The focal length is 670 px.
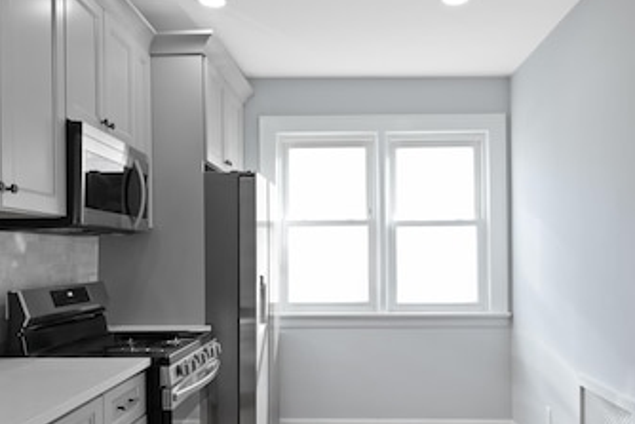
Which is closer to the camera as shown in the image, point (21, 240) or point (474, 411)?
point (21, 240)

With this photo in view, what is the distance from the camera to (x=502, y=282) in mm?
4545

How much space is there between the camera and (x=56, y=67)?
2.47 meters

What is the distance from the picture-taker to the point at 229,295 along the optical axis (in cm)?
348

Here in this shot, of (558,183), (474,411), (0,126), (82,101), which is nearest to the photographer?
(0,126)

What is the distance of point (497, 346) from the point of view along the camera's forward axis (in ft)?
14.8

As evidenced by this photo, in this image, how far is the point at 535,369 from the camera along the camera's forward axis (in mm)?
3965

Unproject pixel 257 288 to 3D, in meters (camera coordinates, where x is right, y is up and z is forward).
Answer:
(-0.33, -0.42, 3.63)

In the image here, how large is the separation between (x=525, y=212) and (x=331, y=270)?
4.51ft

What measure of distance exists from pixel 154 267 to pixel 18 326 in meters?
0.99

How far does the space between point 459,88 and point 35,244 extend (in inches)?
119

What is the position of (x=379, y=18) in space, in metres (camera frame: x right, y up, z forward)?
(0.33, 1.01, 3.56)

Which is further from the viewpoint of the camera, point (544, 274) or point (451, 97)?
point (451, 97)

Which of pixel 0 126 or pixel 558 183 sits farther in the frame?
pixel 558 183

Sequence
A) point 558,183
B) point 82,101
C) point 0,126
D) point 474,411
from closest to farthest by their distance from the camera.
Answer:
point 0,126 → point 82,101 → point 558,183 → point 474,411

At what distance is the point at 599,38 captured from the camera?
305 centimetres

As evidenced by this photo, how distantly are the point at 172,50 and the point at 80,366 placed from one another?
6.16 feet

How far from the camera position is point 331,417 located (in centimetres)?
454

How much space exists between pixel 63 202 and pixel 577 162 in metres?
2.38

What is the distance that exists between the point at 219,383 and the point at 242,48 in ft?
6.52

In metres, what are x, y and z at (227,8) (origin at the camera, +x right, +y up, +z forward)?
(-0.45, 1.02, 3.44)

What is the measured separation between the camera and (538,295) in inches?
155

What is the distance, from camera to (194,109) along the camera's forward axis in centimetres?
355
